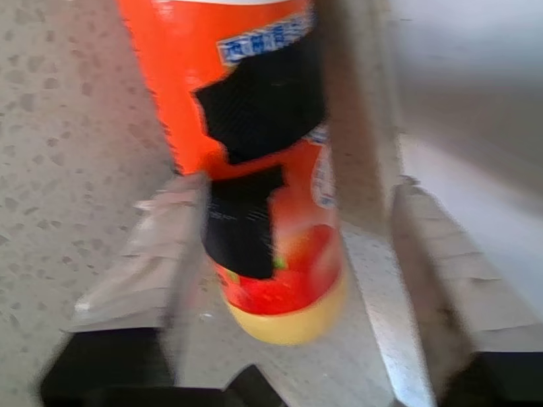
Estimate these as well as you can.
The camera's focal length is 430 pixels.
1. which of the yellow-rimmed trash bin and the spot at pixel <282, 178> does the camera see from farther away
Not in the image.
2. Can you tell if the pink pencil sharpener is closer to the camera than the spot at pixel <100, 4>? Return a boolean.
Not in view.
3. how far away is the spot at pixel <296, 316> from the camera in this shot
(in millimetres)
162 mm.
